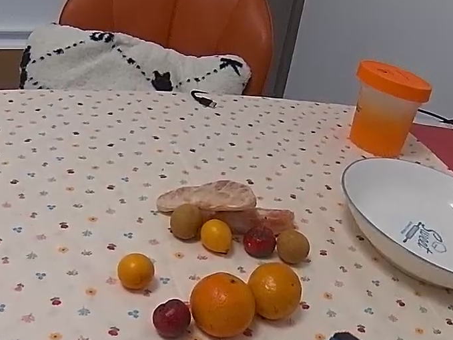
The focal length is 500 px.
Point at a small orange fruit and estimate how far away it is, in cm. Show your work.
Pixel: (223, 302)
Edge pixels: (214, 273), (230, 336)
Size in pixels = sqrt((230 - 214)^2 + (336 - 273)^2) = 65 px
Real size ≈ 4.2 cm
Depth = focal length * real size / size in pixels = 500 * 4.2 / 65 = 32.3 cm
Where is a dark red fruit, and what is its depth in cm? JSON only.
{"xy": [171, 316], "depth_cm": 30.5}
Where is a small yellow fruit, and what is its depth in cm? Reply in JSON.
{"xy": [134, 268], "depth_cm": 33.8}
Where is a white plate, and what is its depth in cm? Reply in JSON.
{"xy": [430, 223], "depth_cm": 46.9}
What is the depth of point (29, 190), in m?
0.434
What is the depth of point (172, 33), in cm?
109.1
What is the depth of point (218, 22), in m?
1.046
